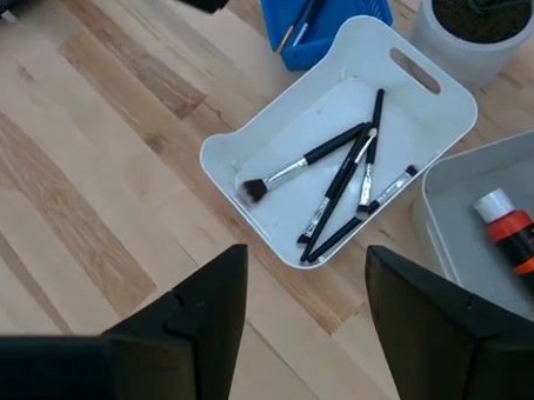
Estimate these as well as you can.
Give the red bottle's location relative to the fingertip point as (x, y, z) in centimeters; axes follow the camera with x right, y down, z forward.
(19.4, 2.6, 19.7)
